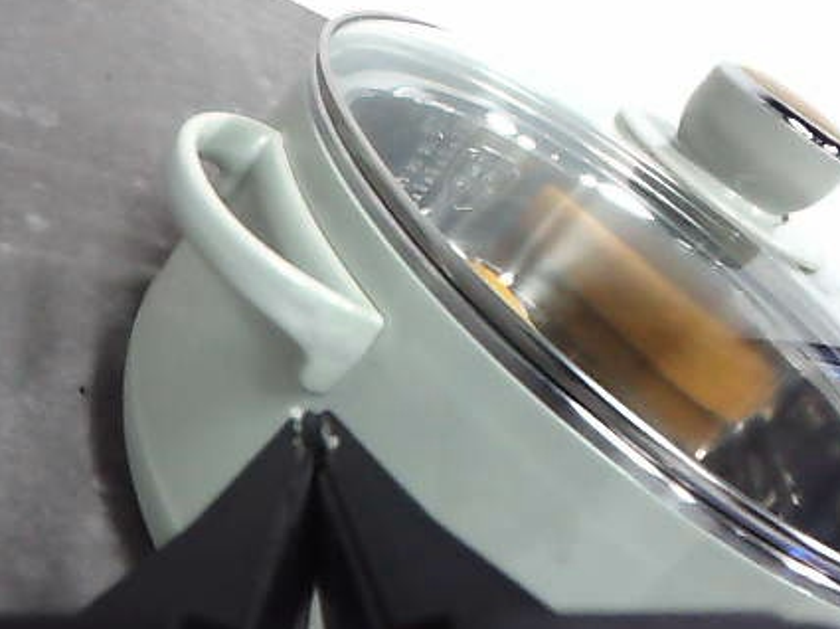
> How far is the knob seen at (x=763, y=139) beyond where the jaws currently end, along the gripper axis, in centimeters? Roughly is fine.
11 cm.
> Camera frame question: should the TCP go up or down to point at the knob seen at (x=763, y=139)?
Up.
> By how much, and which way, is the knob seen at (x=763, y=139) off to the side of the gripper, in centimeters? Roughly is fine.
Right: 12 cm.
